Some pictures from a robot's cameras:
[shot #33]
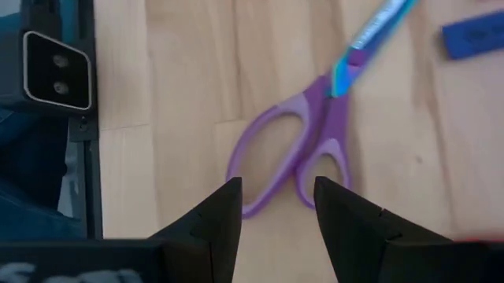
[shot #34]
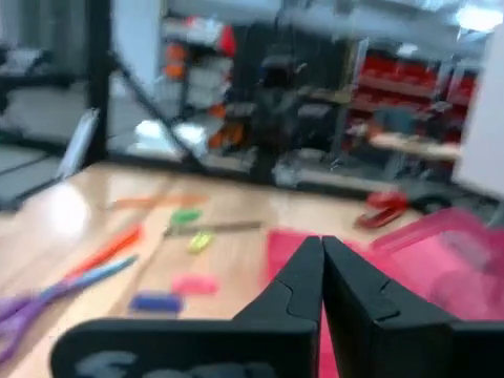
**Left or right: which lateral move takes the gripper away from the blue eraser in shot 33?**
left

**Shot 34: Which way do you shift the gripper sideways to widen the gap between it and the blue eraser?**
right

